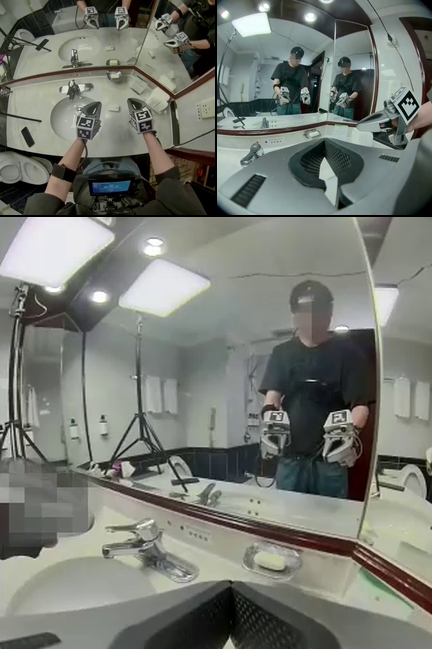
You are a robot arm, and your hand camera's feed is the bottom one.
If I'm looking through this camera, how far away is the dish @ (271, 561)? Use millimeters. Approximately 287 millimeters.
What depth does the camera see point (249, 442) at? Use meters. 2.481 meters.
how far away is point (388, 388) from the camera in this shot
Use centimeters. It's roughly 152.7 centimeters from the lens.
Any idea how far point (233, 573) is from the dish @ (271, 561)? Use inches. Straight line: 5.1 inches.
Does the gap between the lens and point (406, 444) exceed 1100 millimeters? Yep
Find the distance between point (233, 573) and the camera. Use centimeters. Around 36.0 centimeters.
